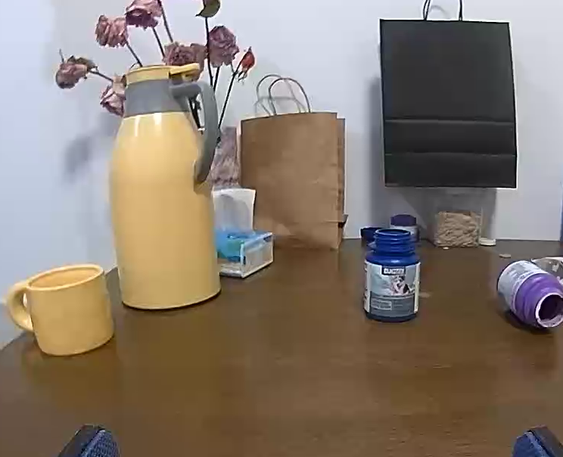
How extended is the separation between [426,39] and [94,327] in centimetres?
73.0

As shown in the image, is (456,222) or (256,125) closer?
(456,222)

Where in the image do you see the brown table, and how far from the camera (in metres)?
(318, 418), 0.329 metres

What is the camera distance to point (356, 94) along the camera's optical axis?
937 millimetres

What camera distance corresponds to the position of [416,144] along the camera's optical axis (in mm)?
826

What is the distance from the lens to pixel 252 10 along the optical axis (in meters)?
0.924

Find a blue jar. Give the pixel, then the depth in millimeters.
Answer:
(391, 278), 498 millimeters

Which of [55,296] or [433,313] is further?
[433,313]

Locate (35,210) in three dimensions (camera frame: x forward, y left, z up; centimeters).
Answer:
(106.2, 62.1, 6.3)

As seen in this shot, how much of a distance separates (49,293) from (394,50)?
27.66 inches

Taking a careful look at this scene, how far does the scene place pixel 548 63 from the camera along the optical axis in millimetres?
868

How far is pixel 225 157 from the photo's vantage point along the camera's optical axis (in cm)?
89.6

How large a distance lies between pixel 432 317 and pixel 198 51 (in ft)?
1.926

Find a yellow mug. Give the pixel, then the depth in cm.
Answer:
(68,309), 44.5 cm

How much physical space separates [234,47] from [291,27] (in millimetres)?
206

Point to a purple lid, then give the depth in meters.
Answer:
(541,290), 0.441 meters

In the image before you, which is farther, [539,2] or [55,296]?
[539,2]

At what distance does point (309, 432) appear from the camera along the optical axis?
0.313 metres

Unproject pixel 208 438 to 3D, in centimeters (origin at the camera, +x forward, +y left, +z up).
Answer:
(30.9, 5.5, -14.9)

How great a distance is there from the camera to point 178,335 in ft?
1.636

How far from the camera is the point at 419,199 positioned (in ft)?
3.164
